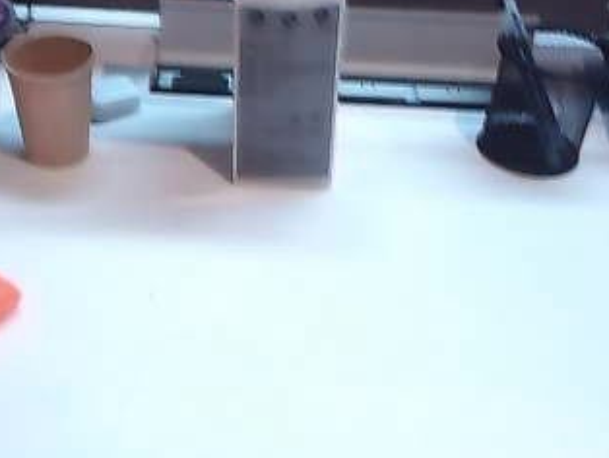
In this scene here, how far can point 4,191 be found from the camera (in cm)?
67.6

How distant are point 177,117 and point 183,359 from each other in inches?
11.54

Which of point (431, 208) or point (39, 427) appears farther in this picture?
point (431, 208)

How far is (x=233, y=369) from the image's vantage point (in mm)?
555

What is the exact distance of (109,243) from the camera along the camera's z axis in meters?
0.638

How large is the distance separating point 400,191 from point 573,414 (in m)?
0.232

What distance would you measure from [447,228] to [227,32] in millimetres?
323

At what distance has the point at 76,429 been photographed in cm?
50.6

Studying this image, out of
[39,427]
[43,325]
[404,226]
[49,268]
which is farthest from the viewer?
[404,226]

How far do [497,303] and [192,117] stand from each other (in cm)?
31.6

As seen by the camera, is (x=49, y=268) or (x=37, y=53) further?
(x=37, y=53)

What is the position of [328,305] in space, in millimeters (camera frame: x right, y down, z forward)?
(16, 52, 609)

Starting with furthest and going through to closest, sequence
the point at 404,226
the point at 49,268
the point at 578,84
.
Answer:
the point at 578,84 → the point at 404,226 → the point at 49,268

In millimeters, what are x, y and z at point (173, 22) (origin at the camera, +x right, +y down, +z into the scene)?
(-131, -209, 870)

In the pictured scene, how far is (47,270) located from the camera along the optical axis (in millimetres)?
609

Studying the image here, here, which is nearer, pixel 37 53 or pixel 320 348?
pixel 320 348

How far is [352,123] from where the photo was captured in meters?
0.801

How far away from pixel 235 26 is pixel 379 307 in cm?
22.1

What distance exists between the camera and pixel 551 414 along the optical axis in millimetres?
555

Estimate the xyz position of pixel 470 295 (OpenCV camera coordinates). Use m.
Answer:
(0.113, 0.045, 0.632)

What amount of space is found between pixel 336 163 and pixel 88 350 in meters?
0.286

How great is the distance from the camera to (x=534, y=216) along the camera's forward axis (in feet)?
2.340

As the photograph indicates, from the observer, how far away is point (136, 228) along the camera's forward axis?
0.654 m
